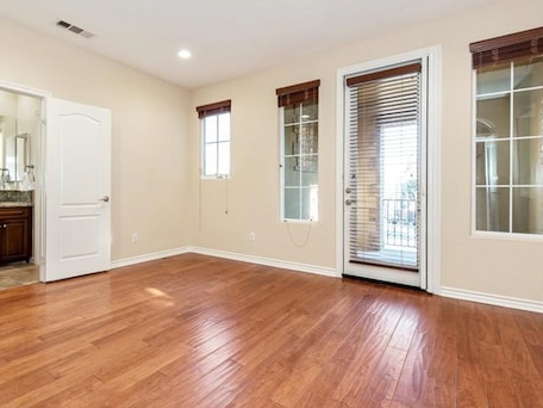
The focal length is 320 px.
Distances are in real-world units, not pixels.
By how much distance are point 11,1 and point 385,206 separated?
433 centimetres

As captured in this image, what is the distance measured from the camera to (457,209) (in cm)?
337

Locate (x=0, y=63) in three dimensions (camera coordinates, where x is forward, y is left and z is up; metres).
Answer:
(2.93, 2.79, 1.44)

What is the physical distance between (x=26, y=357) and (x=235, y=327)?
139cm

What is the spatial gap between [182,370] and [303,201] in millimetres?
2847

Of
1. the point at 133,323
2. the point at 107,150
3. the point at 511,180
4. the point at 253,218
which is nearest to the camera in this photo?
the point at 133,323

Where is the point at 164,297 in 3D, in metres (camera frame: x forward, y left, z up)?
(3.04, 1.07, -0.92)

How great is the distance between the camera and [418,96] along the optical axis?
3555mm

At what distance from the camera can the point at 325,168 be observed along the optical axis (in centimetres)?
409

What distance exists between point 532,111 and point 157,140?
173 inches

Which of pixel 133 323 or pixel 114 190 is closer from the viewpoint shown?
pixel 133 323

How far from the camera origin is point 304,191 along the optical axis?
4311 mm

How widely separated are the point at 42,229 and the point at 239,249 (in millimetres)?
2631

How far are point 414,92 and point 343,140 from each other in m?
0.87

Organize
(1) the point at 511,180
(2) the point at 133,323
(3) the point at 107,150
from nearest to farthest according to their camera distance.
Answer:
1. (2) the point at 133,323
2. (1) the point at 511,180
3. (3) the point at 107,150

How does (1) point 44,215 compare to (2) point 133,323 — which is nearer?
(2) point 133,323

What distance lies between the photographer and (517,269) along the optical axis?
10.3 feet

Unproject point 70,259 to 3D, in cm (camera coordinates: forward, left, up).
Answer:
(354, 241, -66)

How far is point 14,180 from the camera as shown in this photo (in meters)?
4.69

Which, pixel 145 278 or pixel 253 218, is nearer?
pixel 145 278

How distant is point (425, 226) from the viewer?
3.52 m

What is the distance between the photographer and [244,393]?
166cm

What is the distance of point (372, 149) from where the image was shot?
3.84 meters
